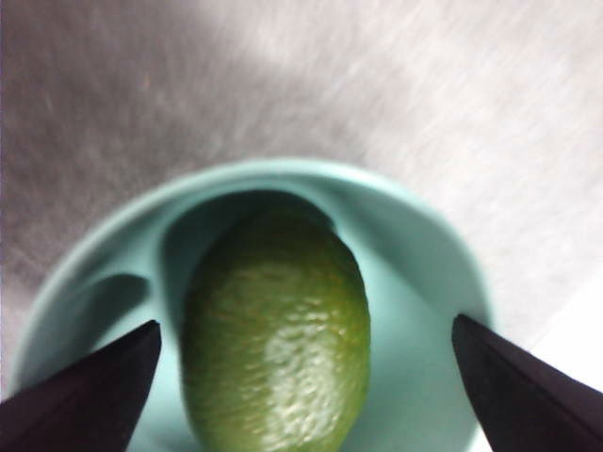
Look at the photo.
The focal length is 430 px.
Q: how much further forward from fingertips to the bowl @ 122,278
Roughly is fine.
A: About 1 cm
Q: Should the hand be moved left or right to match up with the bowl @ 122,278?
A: Left
